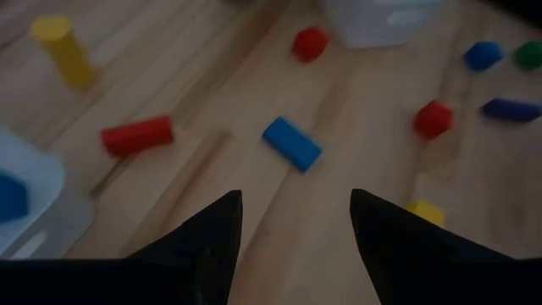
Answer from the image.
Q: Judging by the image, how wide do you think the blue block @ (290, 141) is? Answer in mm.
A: About 33mm across.
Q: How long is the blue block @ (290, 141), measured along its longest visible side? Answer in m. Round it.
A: around 0.06m
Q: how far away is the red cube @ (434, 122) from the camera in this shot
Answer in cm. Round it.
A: Somewhere near 33cm.
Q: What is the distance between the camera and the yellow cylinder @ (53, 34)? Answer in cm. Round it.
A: Estimated at 23cm.
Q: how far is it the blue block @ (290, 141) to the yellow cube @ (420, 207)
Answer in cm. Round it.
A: About 15cm, straight-line.
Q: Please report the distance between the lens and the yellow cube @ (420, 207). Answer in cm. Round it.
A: It's 27cm away.
